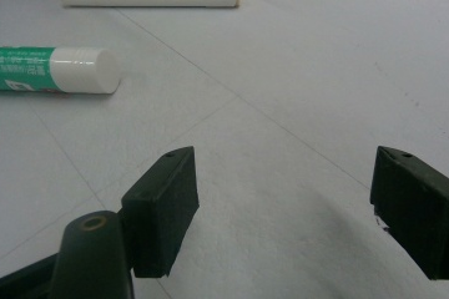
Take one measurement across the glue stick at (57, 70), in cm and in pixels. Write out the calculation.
True size ≈ 2.4 cm
Opposite edges: (57, 47), (57, 91)
Size in pixels = 91 − 47 = 44 px
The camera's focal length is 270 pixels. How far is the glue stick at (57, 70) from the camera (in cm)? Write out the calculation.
Distance = focal length × true size / size in pixels = 270 × 2.4 / 44 = 14.7 cm
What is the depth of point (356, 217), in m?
0.12
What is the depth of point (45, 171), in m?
0.13
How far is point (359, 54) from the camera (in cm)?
18.9
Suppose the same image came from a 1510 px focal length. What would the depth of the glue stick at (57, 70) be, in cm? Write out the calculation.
Distance = focal length × true size / size in pixels = 1510 × 2.4 / 44 = 82.4 cm
